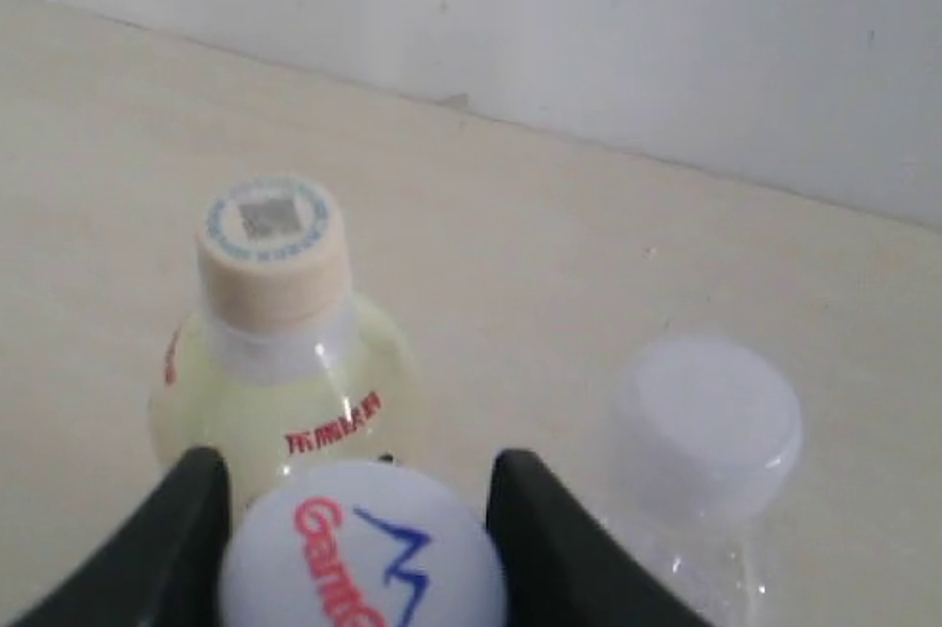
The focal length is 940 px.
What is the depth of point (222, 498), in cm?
10.6
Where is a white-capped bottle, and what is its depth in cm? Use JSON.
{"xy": [361, 601], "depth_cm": 9.7}
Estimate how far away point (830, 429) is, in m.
0.426
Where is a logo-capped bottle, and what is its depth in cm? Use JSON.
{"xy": [288, 376], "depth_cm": 19.4}
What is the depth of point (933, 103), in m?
0.487
